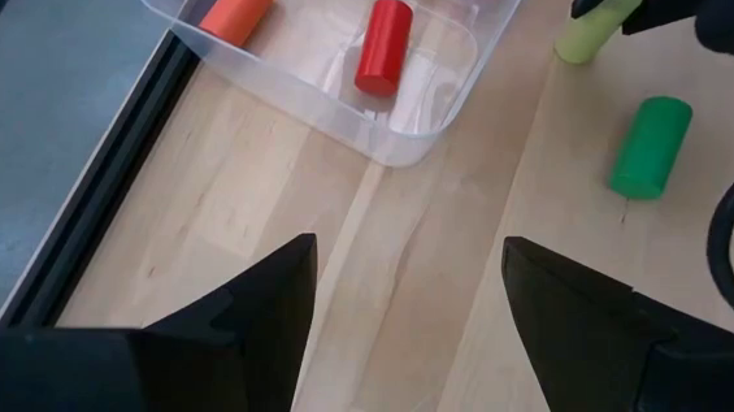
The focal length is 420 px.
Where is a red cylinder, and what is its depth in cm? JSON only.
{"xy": [382, 44], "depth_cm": 27.6}
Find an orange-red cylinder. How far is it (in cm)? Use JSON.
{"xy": [239, 3], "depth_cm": 28.7}
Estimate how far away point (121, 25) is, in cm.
127.6
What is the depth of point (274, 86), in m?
0.26
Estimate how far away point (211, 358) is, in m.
0.05
